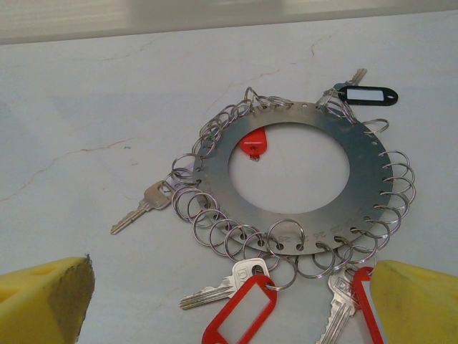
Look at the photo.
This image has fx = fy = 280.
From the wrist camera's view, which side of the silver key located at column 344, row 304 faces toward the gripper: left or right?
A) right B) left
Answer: B
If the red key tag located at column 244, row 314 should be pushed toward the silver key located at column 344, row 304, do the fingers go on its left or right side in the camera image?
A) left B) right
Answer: A
